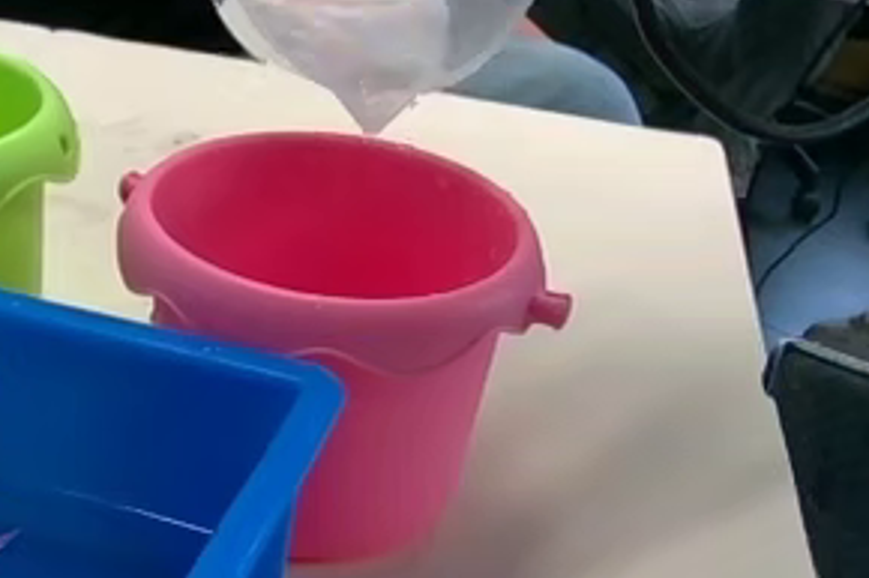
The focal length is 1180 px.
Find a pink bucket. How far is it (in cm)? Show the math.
Position in the image: (370, 259)
Endpoints: (257, 135), (461, 467)
Apparent size = sqrt((461 - 257)**2 + (467 - 135)**2) = 390 px
Actual size ~ 11.9 cm
Distance = focal length * actual size / apparent size = 1180 * 11.9 / 390 = 36.0 cm
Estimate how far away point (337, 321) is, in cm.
28.3
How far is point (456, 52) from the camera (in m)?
0.39
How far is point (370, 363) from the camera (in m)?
0.29
